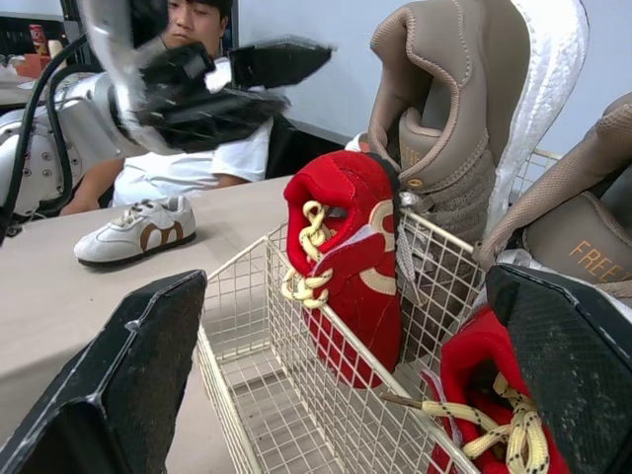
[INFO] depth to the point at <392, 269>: 23 cm.
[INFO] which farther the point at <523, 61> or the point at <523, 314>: The point at <523, 61>.
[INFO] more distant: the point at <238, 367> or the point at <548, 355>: The point at <238, 367>.
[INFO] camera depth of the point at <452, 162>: 21 cm.
